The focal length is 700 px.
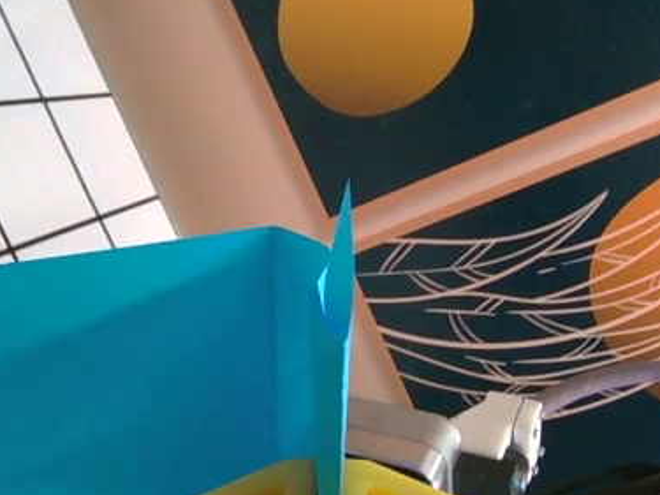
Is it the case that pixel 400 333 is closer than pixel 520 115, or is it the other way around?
pixel 520 115

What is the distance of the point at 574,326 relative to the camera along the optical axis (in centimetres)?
64.9

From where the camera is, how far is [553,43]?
59.6 centimetres

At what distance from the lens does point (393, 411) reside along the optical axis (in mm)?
195

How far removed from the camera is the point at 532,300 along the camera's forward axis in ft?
2.148

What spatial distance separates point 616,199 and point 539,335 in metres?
0.144

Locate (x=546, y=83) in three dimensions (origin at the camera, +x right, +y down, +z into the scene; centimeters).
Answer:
(18.8, -14.3, 60.6)

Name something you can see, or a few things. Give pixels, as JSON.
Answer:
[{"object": "sheet", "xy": [22, 411]}]

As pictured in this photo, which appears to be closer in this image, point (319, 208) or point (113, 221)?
point (113, 221)

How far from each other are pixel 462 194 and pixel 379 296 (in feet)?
0.428

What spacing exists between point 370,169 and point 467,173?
0.299 ft

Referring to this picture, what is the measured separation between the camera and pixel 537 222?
63.6 centimetres

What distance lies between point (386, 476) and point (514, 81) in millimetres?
578

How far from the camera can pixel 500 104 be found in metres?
0.620

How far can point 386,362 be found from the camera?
709 millimetres

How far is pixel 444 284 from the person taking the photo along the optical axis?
0.674m

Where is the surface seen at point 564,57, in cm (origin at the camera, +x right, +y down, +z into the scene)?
(20.1, -16.3, 59.7)

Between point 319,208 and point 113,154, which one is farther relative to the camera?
point 319,208
